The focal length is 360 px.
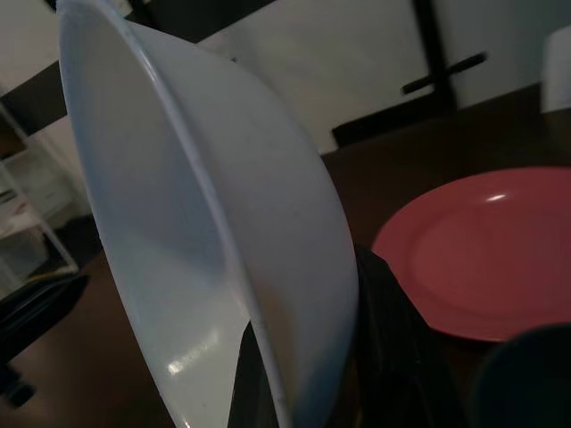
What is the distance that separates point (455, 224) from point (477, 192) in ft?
0.166

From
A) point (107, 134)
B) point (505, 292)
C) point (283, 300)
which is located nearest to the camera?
point (283, 300)

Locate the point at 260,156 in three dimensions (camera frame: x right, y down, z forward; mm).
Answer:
(-4, -10, 65)

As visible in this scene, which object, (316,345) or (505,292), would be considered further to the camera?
(505,292)

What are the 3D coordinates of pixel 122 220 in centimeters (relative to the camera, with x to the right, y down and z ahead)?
(-8.1, 0.4, 18.0)

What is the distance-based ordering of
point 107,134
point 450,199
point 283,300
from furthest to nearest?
point 450,199, point 107,134, point 283,300

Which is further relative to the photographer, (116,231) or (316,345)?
(116,231)

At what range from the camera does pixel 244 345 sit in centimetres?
7.2

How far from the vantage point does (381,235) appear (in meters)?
0.379

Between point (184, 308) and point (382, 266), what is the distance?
126 millimetres

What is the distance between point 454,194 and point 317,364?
14.56 inches

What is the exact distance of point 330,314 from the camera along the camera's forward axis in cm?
6.6

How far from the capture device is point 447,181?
43.0cm

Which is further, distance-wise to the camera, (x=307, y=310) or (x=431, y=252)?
(x=431, y=252)

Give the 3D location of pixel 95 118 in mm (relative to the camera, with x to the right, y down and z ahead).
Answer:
(-72, -36, 138)

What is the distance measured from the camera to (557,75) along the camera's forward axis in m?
0.454

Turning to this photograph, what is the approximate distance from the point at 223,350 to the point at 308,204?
132mm

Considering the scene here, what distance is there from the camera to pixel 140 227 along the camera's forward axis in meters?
0.178

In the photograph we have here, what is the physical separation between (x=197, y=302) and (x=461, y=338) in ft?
0.639

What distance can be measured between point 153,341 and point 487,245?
0.284m

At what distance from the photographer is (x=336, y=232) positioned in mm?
71

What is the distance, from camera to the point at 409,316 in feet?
0.230

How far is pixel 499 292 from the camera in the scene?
27.6 cm
